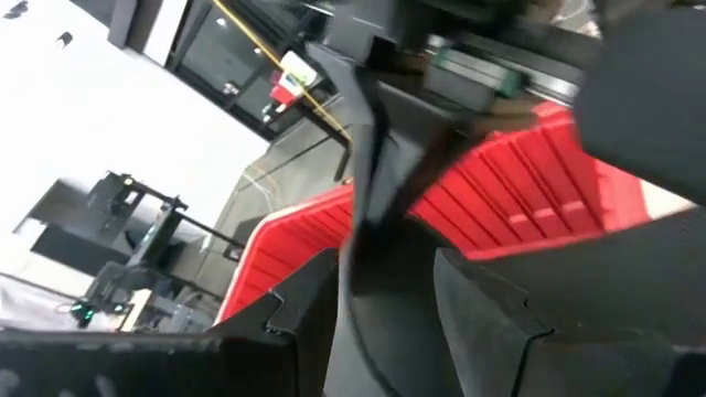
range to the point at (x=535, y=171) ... 0.390 m.
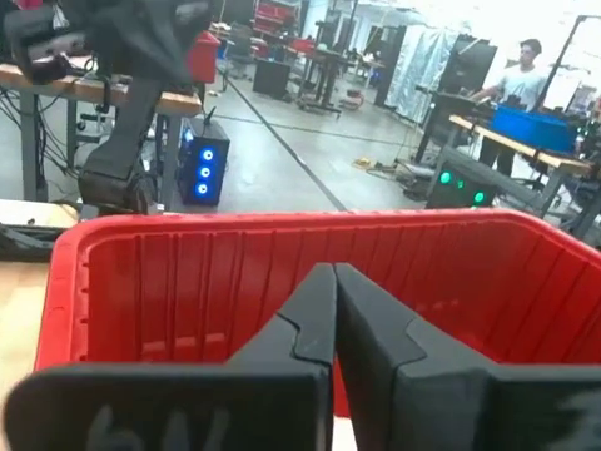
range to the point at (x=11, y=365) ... 0.428 m.
